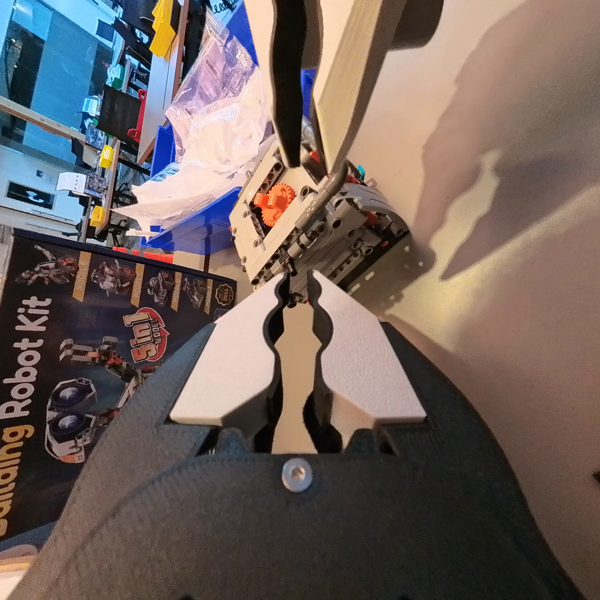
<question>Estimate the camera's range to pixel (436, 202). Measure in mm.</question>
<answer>197 millimetres</answer>
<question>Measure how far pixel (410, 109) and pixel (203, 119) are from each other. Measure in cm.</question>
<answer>23.2 centimetres</answer>
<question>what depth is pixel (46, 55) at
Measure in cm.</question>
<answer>447.2 centimetres</answer>
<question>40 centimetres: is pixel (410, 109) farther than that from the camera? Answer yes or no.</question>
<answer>No</answer>
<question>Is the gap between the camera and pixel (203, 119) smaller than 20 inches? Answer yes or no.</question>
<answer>Yes</answer>
